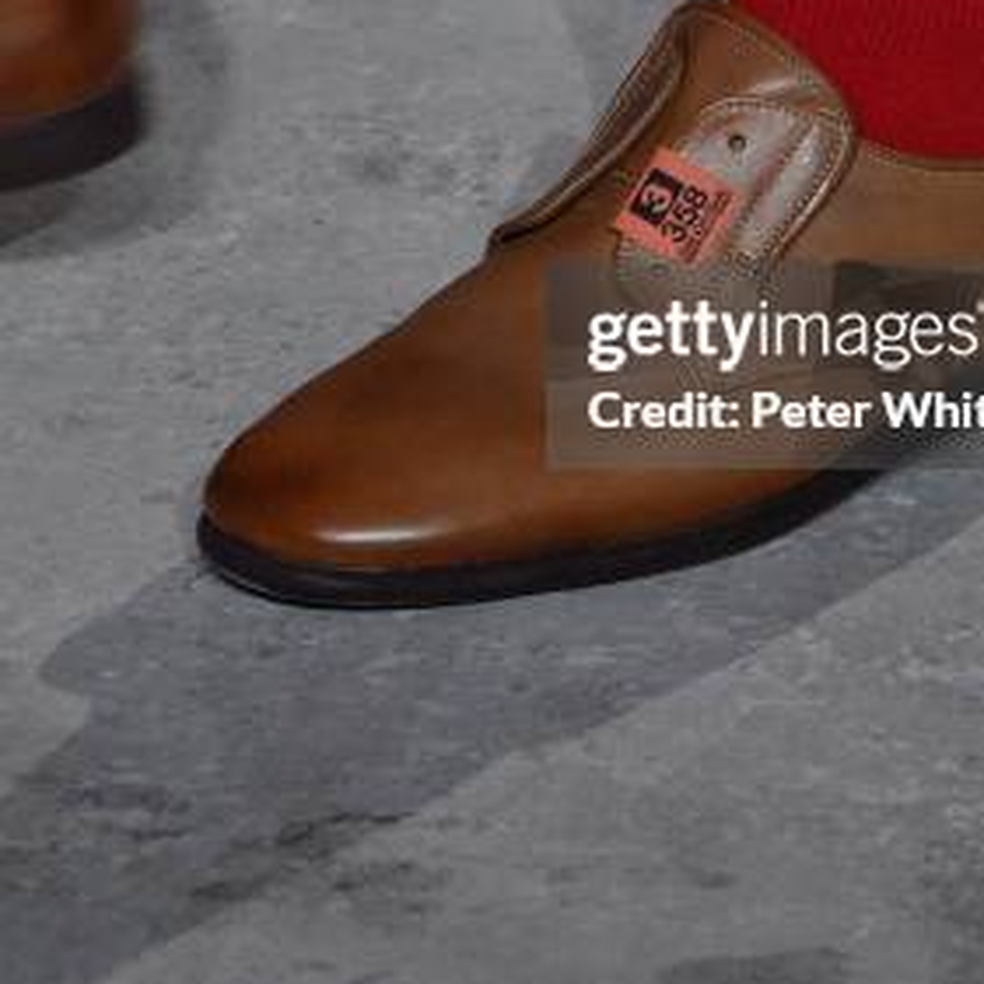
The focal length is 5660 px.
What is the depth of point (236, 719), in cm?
143.5
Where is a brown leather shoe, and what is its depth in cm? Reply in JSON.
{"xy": [621, 218], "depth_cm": 149.8}
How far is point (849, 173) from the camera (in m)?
1.502
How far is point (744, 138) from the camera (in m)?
1.492
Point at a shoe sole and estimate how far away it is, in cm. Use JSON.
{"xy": [744, 527], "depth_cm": 149.8}
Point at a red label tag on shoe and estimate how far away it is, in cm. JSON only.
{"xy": [677, 208], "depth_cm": 149.4}
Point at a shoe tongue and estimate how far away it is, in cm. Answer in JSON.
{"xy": [726, 148], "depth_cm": 149.3}
